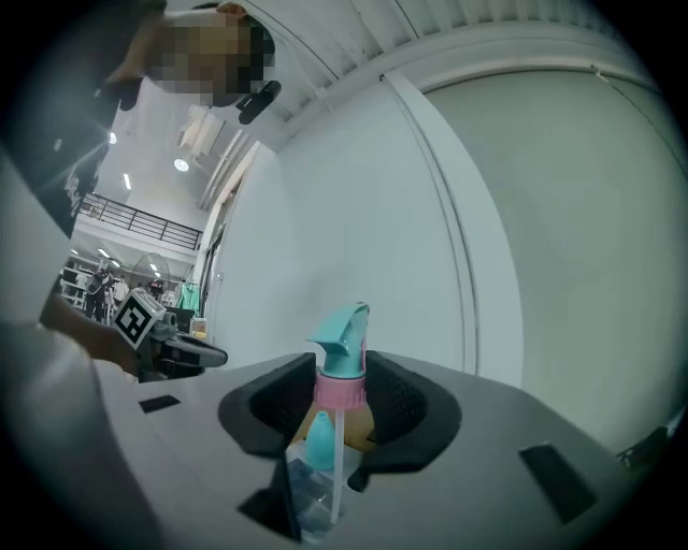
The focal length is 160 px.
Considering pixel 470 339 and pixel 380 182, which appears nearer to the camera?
pixel 470 339

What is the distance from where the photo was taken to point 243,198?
1689 millimetres

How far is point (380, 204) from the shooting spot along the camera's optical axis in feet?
1.691

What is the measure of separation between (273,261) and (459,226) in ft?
2.747

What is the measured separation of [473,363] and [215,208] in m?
6.470

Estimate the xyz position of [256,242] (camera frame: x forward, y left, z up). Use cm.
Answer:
(106.8, 62.5, 22.0)

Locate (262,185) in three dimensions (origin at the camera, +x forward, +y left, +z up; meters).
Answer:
(1.345, 0.773, 0.837)

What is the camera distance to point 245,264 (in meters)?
1.106

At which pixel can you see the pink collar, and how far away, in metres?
(340,390), 0.094 metres

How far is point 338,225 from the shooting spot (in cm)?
60.9

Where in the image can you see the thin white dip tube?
(338, 473)

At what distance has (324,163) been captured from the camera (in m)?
0.788

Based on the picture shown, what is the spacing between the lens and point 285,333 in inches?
25.73

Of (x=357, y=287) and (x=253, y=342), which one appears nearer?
(x=357, y=287)

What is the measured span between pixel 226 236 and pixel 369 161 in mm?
1925

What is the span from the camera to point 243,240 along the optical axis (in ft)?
4.174

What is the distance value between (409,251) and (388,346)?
26.0cm

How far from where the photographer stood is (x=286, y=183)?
1009 mm

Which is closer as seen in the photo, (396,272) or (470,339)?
(470,339)
